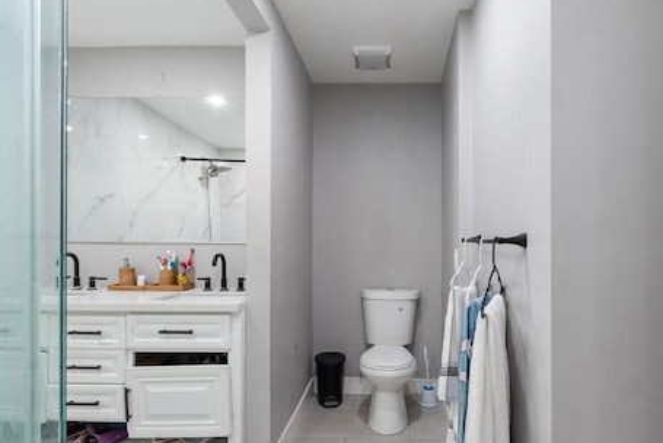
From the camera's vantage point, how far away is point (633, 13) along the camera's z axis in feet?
3.41

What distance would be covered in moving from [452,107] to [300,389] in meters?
2.10

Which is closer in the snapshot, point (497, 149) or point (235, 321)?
point (497, 149)

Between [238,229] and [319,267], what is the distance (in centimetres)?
79

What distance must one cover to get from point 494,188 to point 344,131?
1.87 meters

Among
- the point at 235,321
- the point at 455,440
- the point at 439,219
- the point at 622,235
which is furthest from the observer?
the point at 439,219

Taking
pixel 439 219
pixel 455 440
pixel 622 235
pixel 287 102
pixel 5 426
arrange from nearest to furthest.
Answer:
pixel 5 426 → pixel 622 235 → pixel 455 440 → pixel 287 102 → pixel 439 219

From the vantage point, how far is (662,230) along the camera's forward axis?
1.00 meters

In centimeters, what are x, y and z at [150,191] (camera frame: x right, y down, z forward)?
(-113, -18, 286)

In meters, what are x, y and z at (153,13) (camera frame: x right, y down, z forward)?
(-0.95, -1.13, 2.52)

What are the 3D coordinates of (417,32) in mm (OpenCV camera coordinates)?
(525, -1120, 2536)

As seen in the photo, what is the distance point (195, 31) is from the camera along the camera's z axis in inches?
106

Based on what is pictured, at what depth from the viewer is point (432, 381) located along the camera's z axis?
3072 mm

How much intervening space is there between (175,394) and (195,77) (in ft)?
6.30

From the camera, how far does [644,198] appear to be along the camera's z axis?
1012 mm

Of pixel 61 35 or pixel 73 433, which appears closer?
pixel 61 35

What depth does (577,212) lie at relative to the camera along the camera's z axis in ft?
3.38

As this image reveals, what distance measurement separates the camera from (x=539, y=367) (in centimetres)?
110

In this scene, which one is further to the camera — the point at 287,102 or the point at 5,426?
the point at 287,102

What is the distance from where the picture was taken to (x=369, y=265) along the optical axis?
3.29 meters

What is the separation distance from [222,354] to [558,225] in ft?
5.93

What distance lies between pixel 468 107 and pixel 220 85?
1.58 metres

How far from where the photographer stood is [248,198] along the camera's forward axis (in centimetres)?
217
